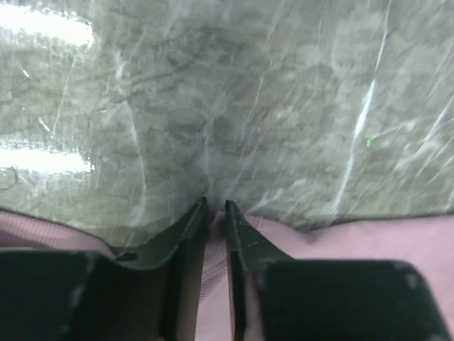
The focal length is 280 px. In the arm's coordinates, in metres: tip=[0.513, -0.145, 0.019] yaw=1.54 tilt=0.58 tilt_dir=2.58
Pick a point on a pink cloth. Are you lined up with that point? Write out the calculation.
Pink cloth: at (421, 241)
Where the gripper would land: (212, 201)
Error right in the picture ≈ 0.169 m
Error up in the picture ≈ -0.059 m
Picture right, in the arm's axes = (cos(yaw), sin(yaw)) = (cos(1.54), sin(1.54)) = (0.031, 1.000)
Picture up, in the arm's axes = (-sin(yaw), cos(yaw)) = (-1.000, 0.031)
Move = error right × picture right + error up × picture up = 0.169 × (0.031, 1.000) + (-0.059) × (-1.000, 0.031) = (0.064, 0.167) m
New position = tip + move = (0.513, -0.145) + (0.064, 0.167) = (0.577, 0.022) m
Distance to move = √(0.064² + 0.167²) = 0.179 m
Lined up (within 0.02 m)? 0.179 ≥ 0.02, so no
